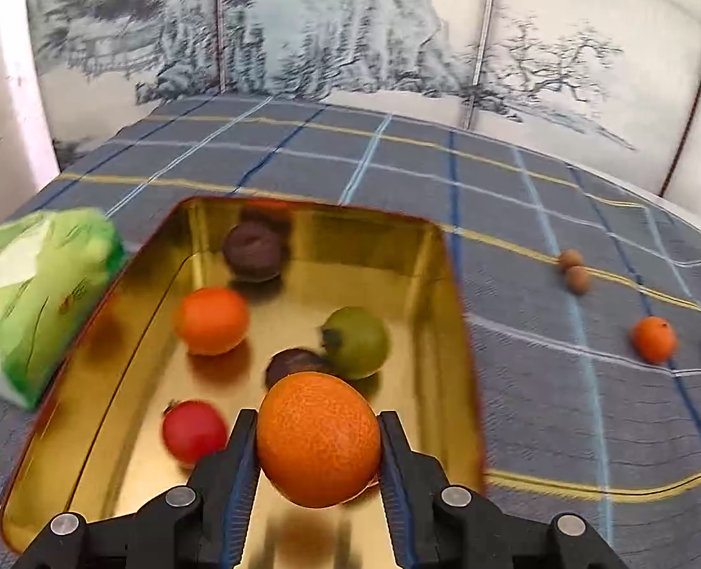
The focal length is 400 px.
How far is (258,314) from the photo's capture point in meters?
0.24

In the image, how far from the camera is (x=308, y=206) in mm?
252

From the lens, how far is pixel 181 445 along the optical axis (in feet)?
0.47

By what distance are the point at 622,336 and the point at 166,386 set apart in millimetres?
329

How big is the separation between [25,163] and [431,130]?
3.217 feet

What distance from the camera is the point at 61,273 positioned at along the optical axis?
178 mm

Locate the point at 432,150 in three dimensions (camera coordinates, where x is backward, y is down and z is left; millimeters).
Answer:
(-493, -177, -109)

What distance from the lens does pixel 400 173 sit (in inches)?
16.44

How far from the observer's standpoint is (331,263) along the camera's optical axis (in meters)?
0.28

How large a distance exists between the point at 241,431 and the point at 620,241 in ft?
1.53

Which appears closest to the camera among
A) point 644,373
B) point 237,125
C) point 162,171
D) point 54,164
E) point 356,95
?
point 644,373

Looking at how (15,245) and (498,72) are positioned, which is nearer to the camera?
(15,245)

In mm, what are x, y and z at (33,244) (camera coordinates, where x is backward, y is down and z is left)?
(-186, -30, 195)

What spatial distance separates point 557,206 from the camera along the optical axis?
42.3 cm

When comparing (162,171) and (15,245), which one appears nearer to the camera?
(15,245)

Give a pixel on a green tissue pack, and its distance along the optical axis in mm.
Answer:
[21,296], 153 mm

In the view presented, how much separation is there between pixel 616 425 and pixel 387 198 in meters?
0.28

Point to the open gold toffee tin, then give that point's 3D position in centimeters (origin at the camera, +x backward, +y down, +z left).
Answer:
(457, 335), at (-18.7, 2.4, -5.3)

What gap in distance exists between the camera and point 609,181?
56.1 centimetres
